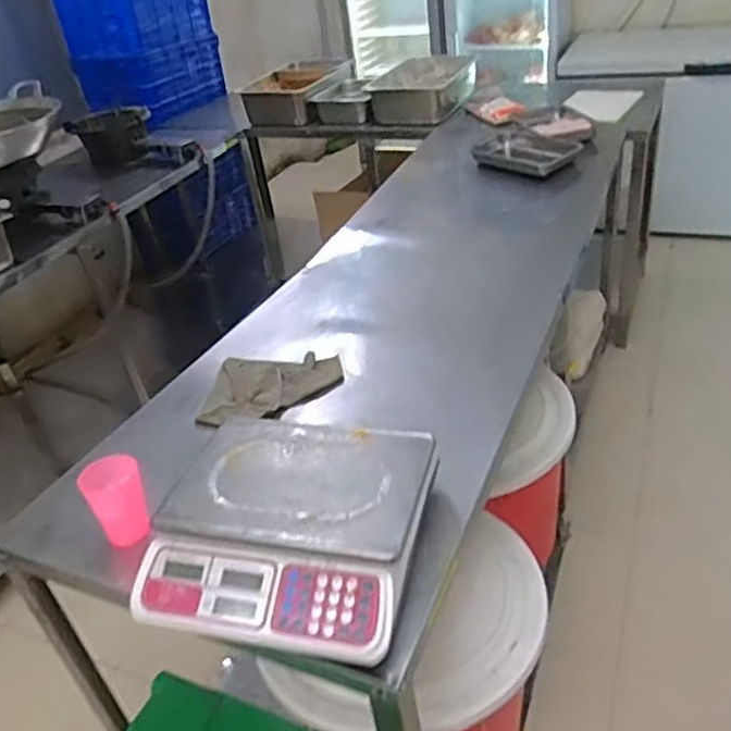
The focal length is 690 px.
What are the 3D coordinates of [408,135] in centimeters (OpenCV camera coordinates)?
(16.2, -87.0, 258.3)

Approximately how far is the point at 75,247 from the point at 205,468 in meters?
1.44

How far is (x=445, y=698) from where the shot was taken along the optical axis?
106.2cm

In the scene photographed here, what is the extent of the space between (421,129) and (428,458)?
73.89 inches

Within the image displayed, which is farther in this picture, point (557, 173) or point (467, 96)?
point (467, 96)

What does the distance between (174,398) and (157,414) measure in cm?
4.8

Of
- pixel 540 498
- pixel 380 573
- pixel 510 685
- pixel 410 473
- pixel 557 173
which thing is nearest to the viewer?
pixel 380 573

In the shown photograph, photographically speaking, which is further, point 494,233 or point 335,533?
point 494,233

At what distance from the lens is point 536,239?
2.17 meters

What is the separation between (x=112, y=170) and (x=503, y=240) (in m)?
1.56

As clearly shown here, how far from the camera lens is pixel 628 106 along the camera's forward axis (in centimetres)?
222.5

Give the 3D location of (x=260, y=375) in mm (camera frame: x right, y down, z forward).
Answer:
(-198, 20, 1299)

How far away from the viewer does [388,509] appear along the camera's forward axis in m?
0.86

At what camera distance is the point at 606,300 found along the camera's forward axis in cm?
246.4

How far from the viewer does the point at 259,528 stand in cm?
83.0

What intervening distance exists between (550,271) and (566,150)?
0.39 m

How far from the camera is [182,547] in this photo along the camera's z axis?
0.86 metres

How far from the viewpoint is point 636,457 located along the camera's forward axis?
6.467ft

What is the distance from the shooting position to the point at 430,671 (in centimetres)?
112.0

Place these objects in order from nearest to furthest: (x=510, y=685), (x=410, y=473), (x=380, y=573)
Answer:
(x=380, y=573) < (x=410, y=473) < (x=510, y=685)

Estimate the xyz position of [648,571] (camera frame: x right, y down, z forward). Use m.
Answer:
(0.734, 0.534, 1.774)

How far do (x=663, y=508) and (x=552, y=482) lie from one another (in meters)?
0.43

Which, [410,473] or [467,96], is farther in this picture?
[467,96]
